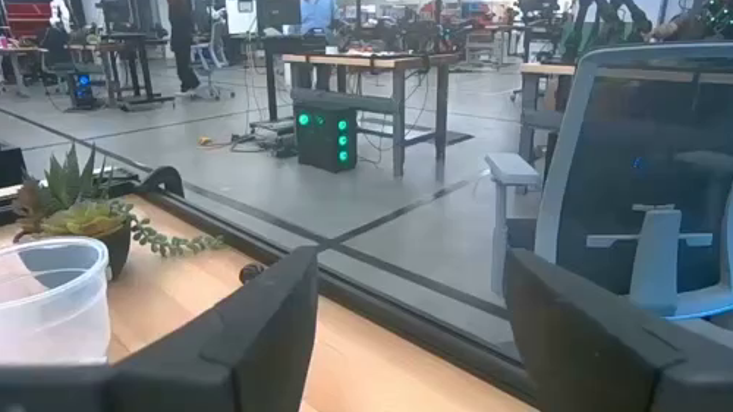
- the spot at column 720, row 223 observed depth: 76 centimetres.
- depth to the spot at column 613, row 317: 7 centimetres.
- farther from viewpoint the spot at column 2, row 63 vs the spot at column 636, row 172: The spot at column 2, row 63.
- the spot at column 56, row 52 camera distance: 394 centimetres.
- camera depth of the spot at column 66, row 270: 39 centimetres.
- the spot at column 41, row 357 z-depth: 31 centimetres.
